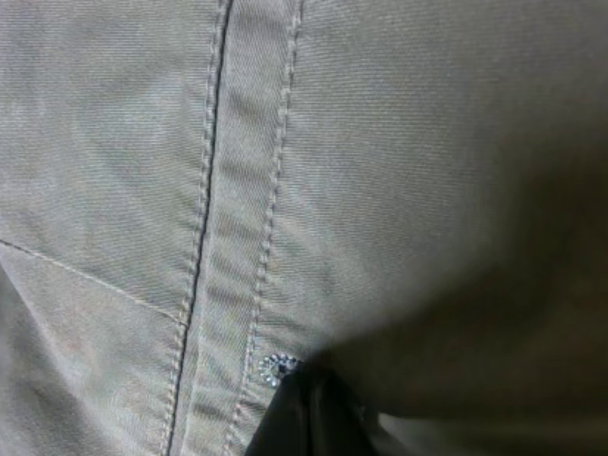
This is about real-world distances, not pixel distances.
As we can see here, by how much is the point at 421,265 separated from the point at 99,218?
0.081m

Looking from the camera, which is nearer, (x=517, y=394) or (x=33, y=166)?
(x=517, y=394)

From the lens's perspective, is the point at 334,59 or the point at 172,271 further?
the point at 172,271

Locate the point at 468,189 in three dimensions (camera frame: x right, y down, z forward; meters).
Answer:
(0.026, -0.006, 0.074)

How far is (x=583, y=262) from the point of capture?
68 mm

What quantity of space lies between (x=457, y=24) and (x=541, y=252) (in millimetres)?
36

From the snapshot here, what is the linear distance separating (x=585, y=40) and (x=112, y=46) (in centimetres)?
9.3

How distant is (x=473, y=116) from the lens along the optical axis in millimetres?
72

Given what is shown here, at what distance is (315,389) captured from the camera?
8.6 centimetres

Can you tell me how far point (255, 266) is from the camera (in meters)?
0.097

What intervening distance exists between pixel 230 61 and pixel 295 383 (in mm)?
62

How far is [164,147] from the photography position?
10.4cm

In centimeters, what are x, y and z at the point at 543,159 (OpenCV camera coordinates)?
(3.4, -1.0, 6.8)

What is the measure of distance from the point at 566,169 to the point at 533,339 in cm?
2.6

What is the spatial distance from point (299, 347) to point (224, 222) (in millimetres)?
30

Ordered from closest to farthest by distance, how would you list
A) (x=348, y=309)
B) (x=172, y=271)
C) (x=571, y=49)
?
(x=571, y=49)
(x=348, y=309)
(x=172, y=271)

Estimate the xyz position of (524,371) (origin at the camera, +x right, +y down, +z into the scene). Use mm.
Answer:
(35, 23, 74)

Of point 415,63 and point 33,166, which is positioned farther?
point 33,166

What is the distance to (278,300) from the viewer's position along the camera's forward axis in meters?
0.095

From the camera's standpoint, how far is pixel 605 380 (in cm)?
6.9

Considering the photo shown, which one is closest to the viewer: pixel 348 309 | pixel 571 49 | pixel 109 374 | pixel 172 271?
pixel 571 49

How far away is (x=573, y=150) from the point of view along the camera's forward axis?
66mm

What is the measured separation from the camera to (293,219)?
0.297 ft
